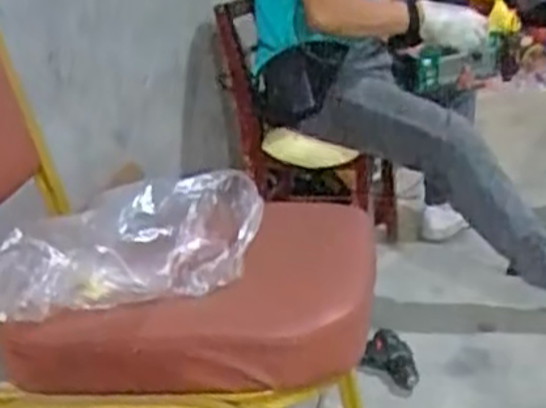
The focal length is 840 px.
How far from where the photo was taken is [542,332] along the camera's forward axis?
170.3cm

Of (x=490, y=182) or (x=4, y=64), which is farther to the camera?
(x=490, y=182)

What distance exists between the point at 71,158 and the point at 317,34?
51.1cm

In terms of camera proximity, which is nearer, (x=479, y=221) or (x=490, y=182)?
(x=490, y=182)

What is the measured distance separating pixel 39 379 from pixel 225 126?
42.97 inches

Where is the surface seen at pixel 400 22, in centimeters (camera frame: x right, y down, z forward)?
(23.4, -33.5, 154.7)

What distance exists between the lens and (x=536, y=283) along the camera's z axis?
1824 mm

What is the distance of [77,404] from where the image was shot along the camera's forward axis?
2.669ft

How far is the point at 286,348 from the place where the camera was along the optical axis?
0.760m

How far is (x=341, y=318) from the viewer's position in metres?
0.779

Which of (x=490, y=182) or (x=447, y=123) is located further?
(x=447, y=123)

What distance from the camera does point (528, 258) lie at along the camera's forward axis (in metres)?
1.764

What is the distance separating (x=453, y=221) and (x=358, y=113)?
615 millimetres

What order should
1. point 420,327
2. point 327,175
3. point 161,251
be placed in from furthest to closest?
point 327,175 > point 420,327 > point 161,251

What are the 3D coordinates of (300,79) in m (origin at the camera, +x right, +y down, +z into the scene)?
(0.054, -0.244, 1.632)

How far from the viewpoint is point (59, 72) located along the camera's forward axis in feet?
4.385

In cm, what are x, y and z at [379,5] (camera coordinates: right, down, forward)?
(18.6, -34.8, 147.1)

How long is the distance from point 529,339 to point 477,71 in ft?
1.882

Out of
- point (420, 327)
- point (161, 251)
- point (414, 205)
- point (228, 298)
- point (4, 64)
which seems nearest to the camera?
point (161, 251)

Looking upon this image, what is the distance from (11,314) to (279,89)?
3.486ft

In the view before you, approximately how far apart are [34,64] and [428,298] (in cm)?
107.6

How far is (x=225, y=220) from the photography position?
85.2 cm

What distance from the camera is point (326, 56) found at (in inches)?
62.97
